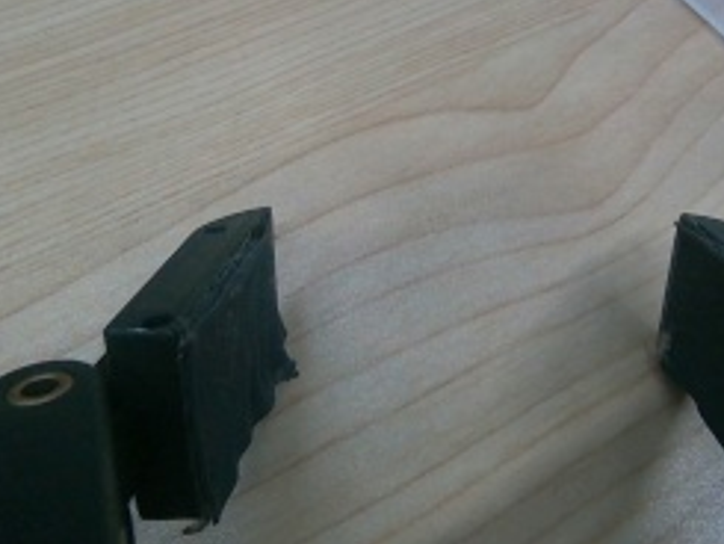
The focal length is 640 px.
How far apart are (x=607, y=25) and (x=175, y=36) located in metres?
0.118

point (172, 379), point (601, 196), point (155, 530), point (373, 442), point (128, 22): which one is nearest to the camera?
point (172, 379)

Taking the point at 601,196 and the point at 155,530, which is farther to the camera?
the point at 601,196

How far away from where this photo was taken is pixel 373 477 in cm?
12.6

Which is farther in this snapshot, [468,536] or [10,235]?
[10,235]

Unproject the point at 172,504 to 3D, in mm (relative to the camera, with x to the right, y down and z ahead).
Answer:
(-21, 27, 77)

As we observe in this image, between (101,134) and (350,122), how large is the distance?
0.196 feet

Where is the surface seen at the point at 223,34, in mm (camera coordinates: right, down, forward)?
(-37, -63, 171)

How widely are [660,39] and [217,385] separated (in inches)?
6.14

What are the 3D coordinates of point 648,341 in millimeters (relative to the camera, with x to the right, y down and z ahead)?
(62, 15, 135)

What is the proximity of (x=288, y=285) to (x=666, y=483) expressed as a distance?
0.285 ft

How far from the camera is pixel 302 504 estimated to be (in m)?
0.124

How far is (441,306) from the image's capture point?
13.9 cm

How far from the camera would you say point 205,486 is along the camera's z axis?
0.076 meters

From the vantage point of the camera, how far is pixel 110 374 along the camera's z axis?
7.2 cm

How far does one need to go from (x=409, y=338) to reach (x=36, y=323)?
0.253ft

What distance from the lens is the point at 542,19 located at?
17.2cm

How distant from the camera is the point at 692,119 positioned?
0.519 feet

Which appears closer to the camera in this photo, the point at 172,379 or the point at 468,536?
the point at 172,379

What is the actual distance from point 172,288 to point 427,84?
0.349ft

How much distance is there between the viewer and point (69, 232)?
0.147 m

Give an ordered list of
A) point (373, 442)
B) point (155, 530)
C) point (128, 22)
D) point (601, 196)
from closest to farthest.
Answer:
1. point (155, 530)
2. point (373, 442)
3. point (601, 196)
4. point (128, 22)

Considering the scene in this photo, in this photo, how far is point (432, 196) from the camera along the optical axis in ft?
0.492
